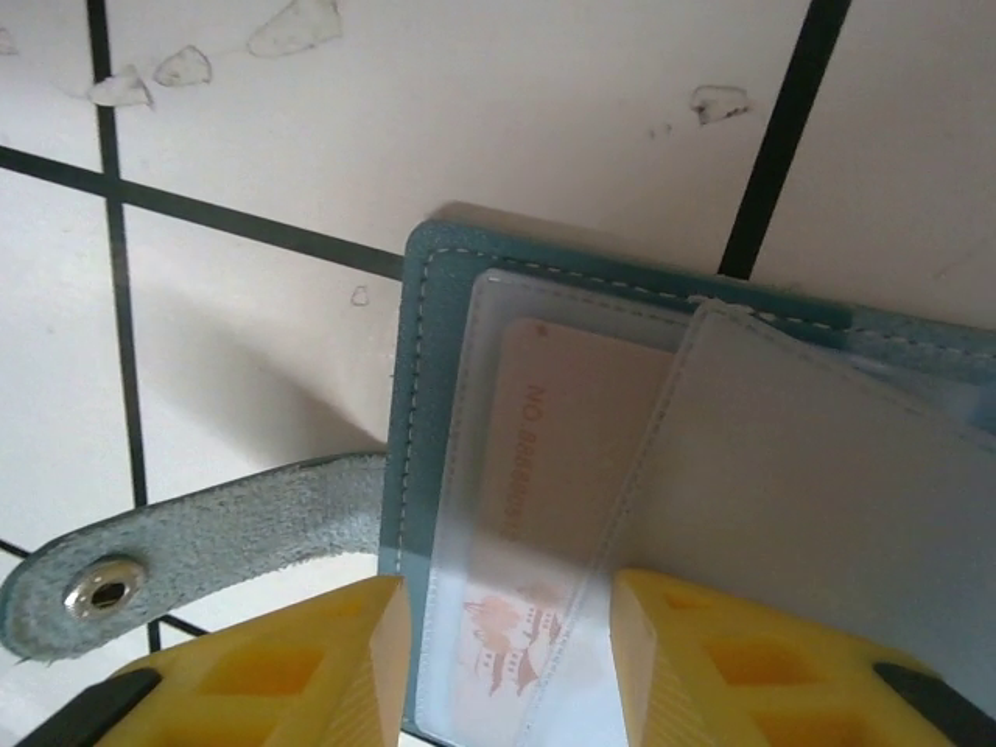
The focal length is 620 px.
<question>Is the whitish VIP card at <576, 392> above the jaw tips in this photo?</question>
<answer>Yes</answer>
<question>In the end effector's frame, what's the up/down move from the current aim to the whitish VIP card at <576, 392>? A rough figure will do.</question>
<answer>Up 3 cm</answer>
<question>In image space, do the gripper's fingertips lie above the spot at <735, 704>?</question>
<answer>Yes</answer>
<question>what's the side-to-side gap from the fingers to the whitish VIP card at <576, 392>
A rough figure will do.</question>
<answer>Right 1 cm</answer>
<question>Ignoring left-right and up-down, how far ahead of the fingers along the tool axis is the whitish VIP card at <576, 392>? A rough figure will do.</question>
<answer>1 cm</answer>
